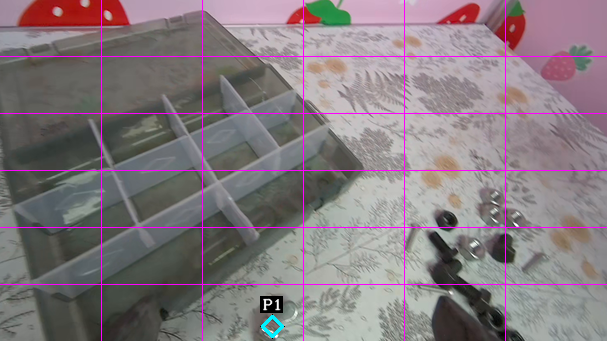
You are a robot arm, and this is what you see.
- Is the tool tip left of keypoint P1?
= no
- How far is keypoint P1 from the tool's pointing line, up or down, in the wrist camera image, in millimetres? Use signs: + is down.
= 160
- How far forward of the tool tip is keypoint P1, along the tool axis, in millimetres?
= 94
